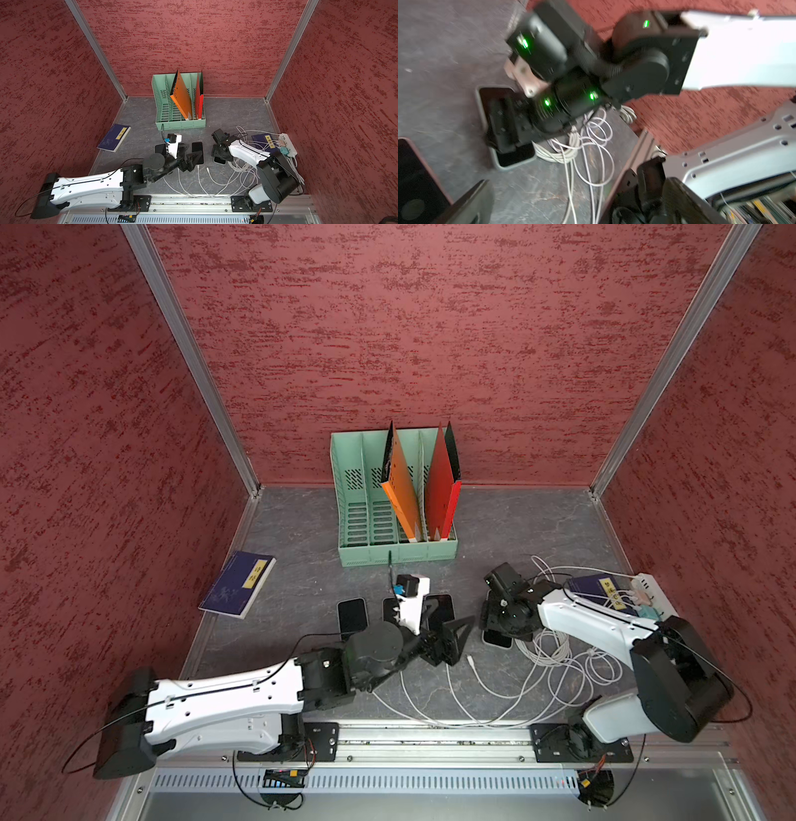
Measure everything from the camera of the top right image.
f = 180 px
**Question:** Determine if the phone at (513, 159) is positioned left of the end effector.
**Answer:** Yes

**Question:** Would the gripper still be short of the phone at (513, 159) after advancing 60 millimeters in the direction it points?
**Answer:** Yes

